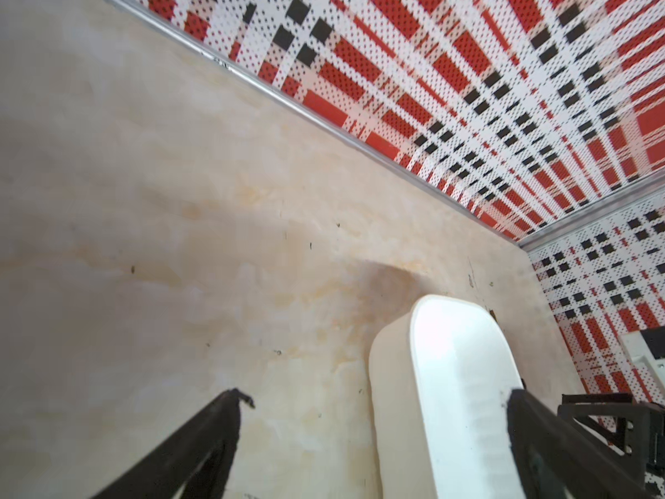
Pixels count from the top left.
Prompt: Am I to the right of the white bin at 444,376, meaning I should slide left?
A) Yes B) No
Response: B)

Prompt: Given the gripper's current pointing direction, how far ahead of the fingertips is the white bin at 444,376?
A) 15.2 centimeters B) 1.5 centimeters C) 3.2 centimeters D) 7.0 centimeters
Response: A)

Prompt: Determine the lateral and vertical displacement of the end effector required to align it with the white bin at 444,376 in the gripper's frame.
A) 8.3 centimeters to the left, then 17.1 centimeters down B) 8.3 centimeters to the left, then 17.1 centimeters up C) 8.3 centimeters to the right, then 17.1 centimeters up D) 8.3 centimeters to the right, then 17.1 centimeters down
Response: D)

